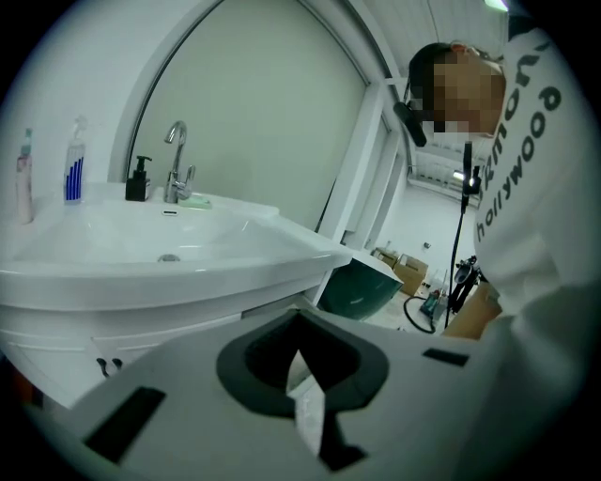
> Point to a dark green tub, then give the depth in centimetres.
(362, 287), 98 cm
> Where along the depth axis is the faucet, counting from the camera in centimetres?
36
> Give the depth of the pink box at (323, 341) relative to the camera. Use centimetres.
can't see any pink box
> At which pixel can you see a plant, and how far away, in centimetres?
not in frame
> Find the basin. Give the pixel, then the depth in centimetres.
(170, 249), 36 cm
